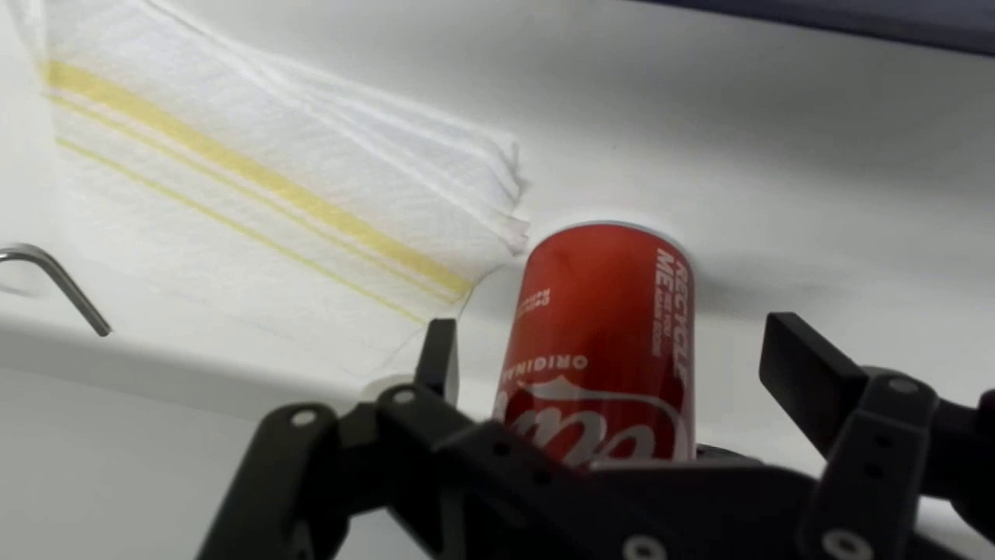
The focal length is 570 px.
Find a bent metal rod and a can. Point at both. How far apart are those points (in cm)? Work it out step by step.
Bent metal rod: at (67, 287), depth ≈ 28.0 cm
Can: at (603, 310), depth ≈ 15.6 cm
Difference in the image plane ≈ 24.3 cm
Depth difference = 28.0 - 15.6 = 12.4 cm
Distance = √(difference in the image plane² + depth difference²) = √(24.3² + 12.4²) = 27.3 cm
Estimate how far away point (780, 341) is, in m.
0.148
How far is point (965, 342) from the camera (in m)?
0.192
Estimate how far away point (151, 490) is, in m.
0.354
